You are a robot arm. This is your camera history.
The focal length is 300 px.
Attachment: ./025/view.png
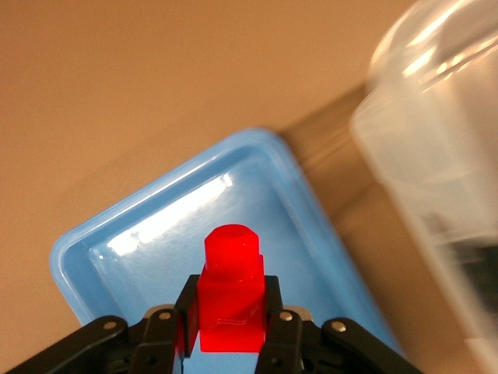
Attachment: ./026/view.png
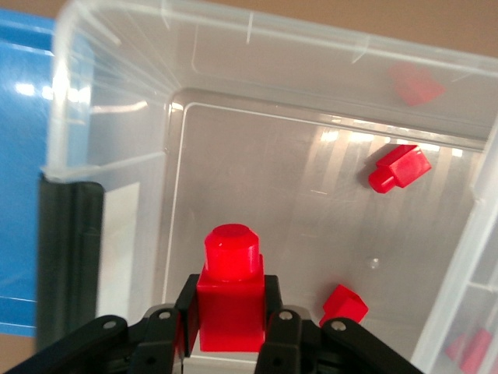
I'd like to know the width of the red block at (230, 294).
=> About 3.1 cm.
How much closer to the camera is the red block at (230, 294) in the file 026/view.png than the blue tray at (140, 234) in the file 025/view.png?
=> 18.7 cm.
